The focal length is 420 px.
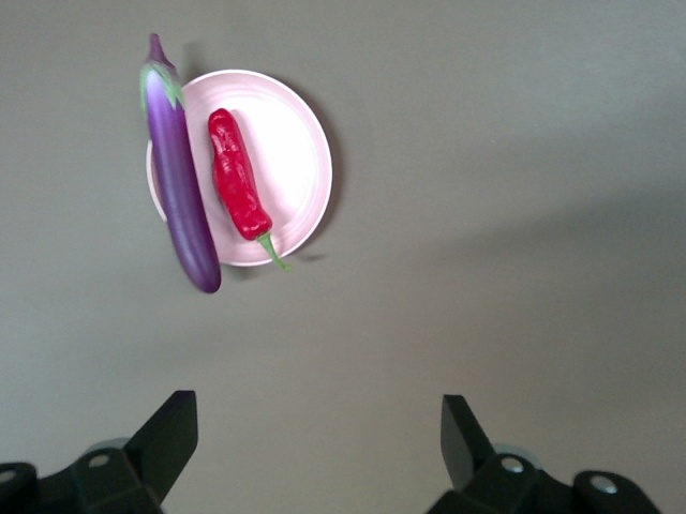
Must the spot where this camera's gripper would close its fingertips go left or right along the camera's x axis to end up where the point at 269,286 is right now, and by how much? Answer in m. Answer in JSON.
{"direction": "left", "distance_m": 0.078}

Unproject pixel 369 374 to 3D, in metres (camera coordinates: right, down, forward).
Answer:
(0.027, 0.133, 0.489)

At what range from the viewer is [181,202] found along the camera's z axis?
40.8 cm

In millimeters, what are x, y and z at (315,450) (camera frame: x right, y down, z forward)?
(-39, 238, 522)

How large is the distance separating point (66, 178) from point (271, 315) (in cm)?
28.5

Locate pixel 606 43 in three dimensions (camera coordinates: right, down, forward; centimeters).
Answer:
(24.2, -20.3, 38.3)

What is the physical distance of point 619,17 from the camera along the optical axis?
0.377m

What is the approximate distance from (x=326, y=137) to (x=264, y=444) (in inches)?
15.20

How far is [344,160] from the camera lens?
437 mm

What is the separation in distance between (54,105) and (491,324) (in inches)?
21.41

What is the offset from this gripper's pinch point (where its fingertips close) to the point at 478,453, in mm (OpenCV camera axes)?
(47, -9, -50)

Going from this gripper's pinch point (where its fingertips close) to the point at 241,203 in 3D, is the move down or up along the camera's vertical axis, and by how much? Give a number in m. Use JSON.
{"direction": "up", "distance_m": 0.120}

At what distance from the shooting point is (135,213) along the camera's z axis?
1.569 ft

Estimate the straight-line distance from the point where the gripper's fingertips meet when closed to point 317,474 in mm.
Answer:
424

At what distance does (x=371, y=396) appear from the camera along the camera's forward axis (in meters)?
0.495

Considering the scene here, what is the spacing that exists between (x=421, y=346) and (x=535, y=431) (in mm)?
168

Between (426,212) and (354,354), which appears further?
(354,354)

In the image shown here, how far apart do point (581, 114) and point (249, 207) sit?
13.29 inches

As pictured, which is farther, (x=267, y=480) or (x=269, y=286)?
(x=267, y=480)

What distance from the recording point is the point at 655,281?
0.426 meters

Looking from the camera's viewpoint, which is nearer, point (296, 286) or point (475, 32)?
point (475, 32)

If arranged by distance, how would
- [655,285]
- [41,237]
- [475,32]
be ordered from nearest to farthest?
[475,32] → [655,285] → [41,237]

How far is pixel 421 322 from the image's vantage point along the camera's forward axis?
467 mm

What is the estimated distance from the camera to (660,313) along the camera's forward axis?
0.433m

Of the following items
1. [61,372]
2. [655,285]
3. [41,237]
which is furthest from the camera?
[61,372]

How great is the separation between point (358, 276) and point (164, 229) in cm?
23.1

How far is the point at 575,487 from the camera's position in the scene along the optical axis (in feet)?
0.320
